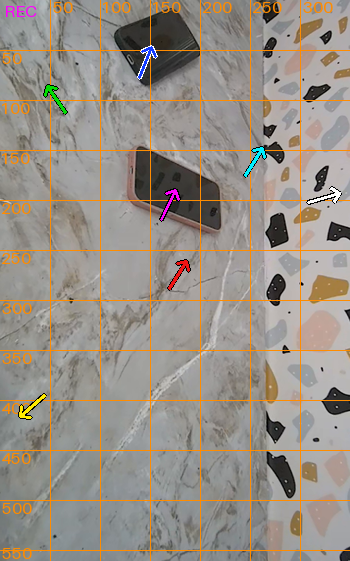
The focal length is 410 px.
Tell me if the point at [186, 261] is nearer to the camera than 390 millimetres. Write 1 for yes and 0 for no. 0
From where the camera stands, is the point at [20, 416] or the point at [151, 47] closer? the point at [20, 416]
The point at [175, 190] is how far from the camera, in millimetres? ~494 millimetres
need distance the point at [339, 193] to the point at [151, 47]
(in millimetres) ~332 millimetres
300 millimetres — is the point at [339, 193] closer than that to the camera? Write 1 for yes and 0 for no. 0
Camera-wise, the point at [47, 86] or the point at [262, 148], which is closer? the point at [47, 86]
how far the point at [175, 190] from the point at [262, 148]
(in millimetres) ~268 millimetres
